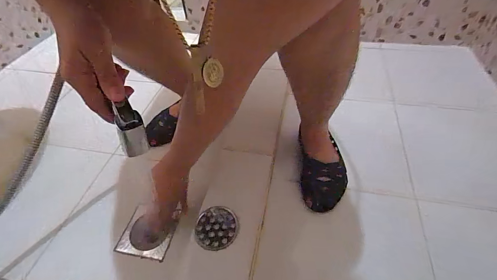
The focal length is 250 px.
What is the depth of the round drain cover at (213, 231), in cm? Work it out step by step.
Edges: (216, 205), (216, 251)
True span: about 7.3 cm
Apparent span = 251 - 205 = 46 px
Depth = focal length * true span / apparent span = 250 * 7.3 / 46 = 39.7 cm
